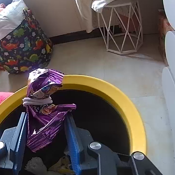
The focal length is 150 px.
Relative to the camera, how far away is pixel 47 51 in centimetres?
122.2

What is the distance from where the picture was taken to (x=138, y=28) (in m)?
1.010

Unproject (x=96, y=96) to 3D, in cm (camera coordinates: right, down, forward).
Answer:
(1.6, 1.4, 24.6)

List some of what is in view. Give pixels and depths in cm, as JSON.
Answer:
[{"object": "crumpled purple snack wrapper", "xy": [43, 112], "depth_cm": 11.5}, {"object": "white wad", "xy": [45, 170], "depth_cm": 30.3}]

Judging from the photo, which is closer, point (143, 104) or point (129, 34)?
point (143, 104)

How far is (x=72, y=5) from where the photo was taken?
1137 millimetres

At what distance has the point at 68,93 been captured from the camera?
0.270 meters

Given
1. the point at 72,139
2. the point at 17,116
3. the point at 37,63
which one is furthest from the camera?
the point at 37,63

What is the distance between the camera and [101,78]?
981 mm

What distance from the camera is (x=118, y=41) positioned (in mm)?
1163

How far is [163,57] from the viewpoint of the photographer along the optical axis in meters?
0.925

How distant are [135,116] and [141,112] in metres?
0.599

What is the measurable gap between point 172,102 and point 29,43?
1028 millimetres

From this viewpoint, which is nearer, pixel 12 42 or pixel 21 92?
pixel 21 92

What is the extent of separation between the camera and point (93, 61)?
1.133 m

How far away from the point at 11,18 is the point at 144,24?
1.056 meters

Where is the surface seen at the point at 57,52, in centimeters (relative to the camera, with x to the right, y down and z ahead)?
(-27.3, -32.7, 133.4)

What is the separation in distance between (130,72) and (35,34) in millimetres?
783
